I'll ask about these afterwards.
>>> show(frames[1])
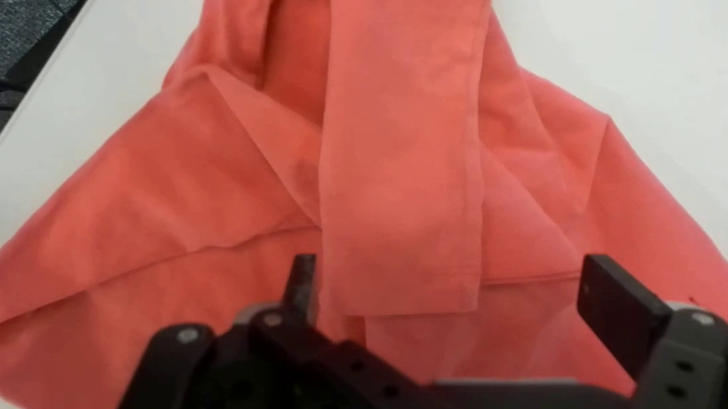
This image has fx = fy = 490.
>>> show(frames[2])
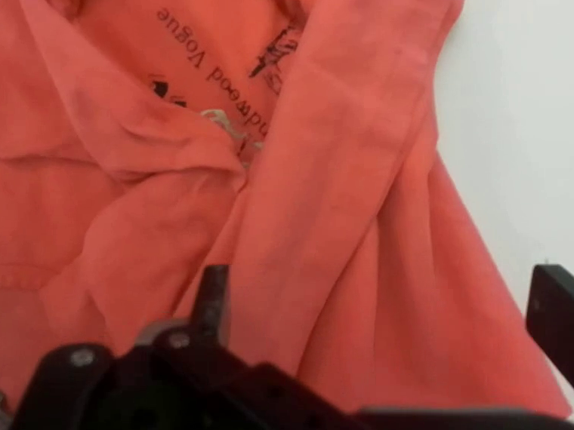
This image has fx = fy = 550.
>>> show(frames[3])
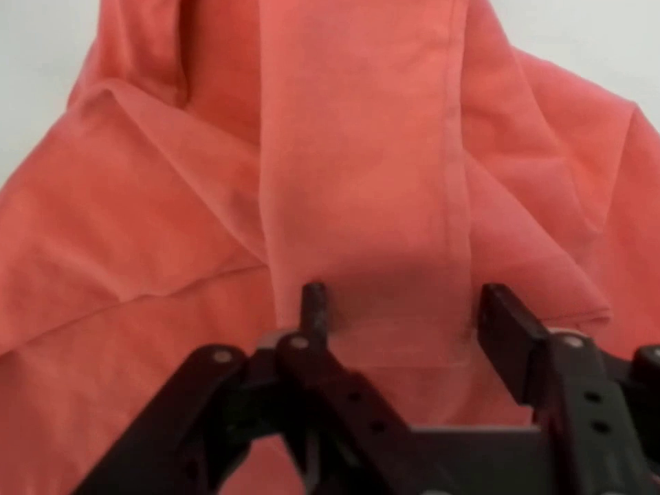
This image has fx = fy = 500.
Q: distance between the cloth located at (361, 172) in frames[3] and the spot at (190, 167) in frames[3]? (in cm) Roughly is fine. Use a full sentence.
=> distance from the cloth located at (361, 172) in frames[3] to the spot at (190, 167) in frames[3] is roughly 6 centimetres
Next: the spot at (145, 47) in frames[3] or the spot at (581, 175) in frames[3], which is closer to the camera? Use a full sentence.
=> Of the spot at (581, 175) in frames[3] and the spot at (145, 47) in frames[3], the one nearer the lens is the spot at (145, 47) in frames[3].
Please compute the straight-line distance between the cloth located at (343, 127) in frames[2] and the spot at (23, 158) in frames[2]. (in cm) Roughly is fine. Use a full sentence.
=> The straight-line distance between the cloth located at (343, 127) in frames[2] and the spot at (23, 158) in frames[2] is 16 centimetres.
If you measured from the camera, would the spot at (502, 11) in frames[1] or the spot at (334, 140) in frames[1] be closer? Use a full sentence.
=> Checking the spot at (502, 11) in frames[1] against the spot at (334, 140) in frames[1], the one with less depth is the spot at (334, 140) in frames[1].
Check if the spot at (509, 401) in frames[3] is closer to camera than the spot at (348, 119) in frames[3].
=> Nope
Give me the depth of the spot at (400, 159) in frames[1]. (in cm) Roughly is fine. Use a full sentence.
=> The scene depth at the spot at (400, 159) in frames[1] is 20 centimetres.
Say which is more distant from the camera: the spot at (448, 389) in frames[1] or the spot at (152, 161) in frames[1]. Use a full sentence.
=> Checking the spot at (448, 389) in frames[1] against the spot at (152, 161) in frames[1], the farther from the camera turns out to be the spot at (152, 161) in frames[1].
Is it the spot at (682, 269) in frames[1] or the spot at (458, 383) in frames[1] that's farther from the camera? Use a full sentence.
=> Between the spot at (682, 269) in frames[1] and the spot at (458, 383) in frames[1], the more distant from the lens is the spot at (682, 269) in frames[1].
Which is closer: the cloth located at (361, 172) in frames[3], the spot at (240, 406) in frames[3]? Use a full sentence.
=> Between the cloth located at (361, 172) in frames[3] and the spot at (240, 406) in frames[3], the lens is nearest to the spot at (240, 406) in frames[3].
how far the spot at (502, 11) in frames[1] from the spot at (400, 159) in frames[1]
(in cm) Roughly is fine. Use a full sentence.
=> The spot at (400, 159) in frames[1] lies at a distance from the spot at (502, 11) in frames[1] of about 10 centimetres.
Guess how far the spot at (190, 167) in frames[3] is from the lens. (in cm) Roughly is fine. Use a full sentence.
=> The spot at (190, 167) in frames[3] has a depth from the camera of 17 centimetres.
